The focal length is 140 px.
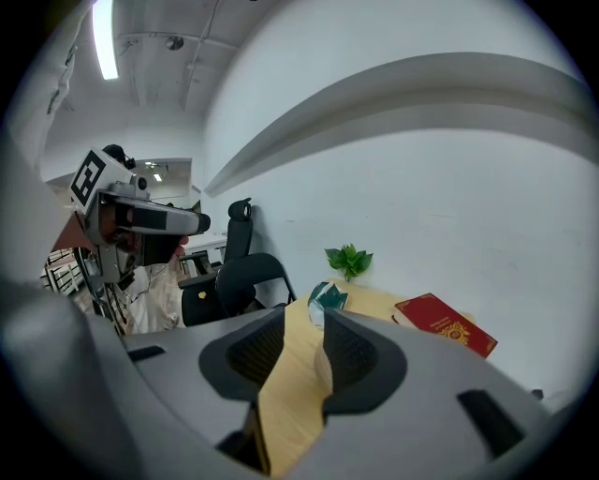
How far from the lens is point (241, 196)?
130.8cm

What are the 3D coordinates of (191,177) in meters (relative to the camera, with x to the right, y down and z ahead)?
(-2.090, -1.185, 2.141)

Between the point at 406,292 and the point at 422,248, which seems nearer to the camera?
the point at 422,248

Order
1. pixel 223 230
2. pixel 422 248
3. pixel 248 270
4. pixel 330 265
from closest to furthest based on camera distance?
1. pixel 422 248
2. pixel 330 265
3. pixel 248 270
4. pixel 223 230

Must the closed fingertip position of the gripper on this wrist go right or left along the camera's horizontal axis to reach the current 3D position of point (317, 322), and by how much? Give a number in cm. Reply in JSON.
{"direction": "right", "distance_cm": 5.1}

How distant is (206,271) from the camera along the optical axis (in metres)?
1.178

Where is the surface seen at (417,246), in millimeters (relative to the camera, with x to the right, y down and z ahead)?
(389, 19, 399)

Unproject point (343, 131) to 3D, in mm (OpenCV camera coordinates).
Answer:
(172, -458, 498)

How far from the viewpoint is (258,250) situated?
1.230 metres

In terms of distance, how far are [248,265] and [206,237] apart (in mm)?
1163

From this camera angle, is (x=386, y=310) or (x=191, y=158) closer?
(x=386, y=310)

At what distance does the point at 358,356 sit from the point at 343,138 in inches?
26.57

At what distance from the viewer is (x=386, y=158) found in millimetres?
416

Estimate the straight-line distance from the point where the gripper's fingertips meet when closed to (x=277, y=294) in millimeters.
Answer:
1113

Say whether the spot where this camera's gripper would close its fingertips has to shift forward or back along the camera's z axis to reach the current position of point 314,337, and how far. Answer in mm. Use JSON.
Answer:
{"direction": "forward", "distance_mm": 237}

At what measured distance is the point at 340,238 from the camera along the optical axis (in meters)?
0.622

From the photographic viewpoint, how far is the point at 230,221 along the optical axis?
1.216 metres

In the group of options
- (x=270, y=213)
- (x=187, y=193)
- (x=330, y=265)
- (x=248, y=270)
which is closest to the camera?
(x=330, y=265)

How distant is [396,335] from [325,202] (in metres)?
0.628

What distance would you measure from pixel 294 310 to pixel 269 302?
3.052 ft

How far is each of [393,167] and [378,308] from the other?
0.490 metres

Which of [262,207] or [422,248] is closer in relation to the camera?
[422,248]

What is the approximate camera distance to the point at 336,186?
0.584m

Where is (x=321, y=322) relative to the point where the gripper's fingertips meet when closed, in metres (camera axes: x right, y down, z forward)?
(0.061, 0.178, 0.256)

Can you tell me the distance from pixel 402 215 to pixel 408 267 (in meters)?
0.187

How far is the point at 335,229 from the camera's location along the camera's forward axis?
2.069 ft

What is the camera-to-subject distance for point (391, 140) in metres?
0.383
